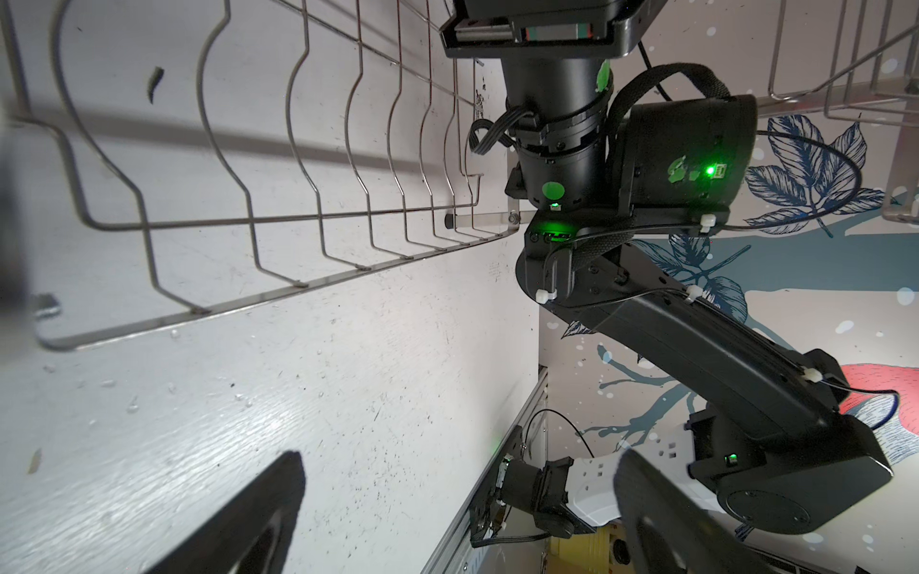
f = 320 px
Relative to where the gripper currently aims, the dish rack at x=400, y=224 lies 5 cm to the left and 0 cm up.
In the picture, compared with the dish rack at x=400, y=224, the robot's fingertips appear lower.
